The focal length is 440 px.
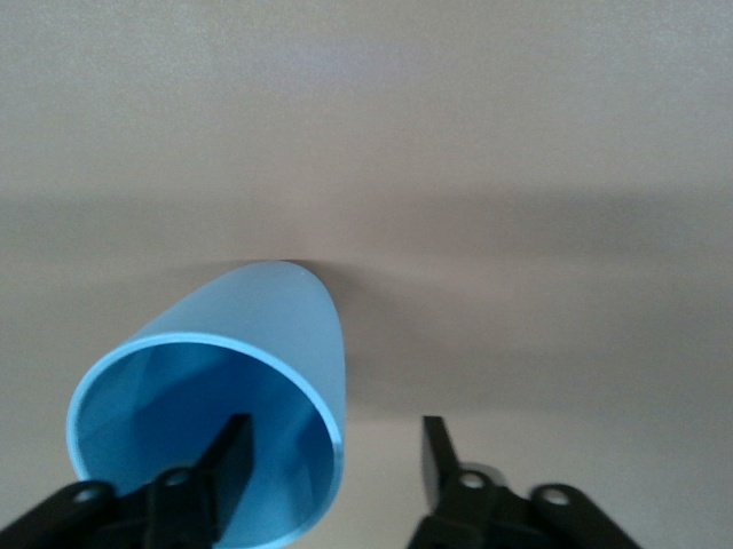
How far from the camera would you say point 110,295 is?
0.742ft

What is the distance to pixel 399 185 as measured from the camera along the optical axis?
201 mm

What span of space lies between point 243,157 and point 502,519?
0.172 meters

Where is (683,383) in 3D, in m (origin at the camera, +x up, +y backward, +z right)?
(-0.056, -0.229, 0.164)

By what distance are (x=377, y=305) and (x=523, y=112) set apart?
0.362 feet

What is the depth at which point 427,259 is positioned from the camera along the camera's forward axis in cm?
21.2

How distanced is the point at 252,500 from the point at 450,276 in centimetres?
12.8

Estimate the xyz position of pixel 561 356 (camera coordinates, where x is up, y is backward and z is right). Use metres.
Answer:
(-0.041, -0.227, 0.099)

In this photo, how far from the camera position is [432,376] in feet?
0.768

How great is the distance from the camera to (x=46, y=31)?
0.186m

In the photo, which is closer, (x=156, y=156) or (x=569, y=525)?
(x=569, y=525)

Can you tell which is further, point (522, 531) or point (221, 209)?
point (221, 209)

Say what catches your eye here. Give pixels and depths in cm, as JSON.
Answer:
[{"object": "cup", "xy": [253, 321], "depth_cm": 13.2}]

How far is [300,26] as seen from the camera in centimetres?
18.1

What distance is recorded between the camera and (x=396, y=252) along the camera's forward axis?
212 millimetres

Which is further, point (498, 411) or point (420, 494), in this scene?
point (420, 494)

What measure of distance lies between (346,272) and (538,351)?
0.106 metres

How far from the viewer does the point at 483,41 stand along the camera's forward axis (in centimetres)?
18.0
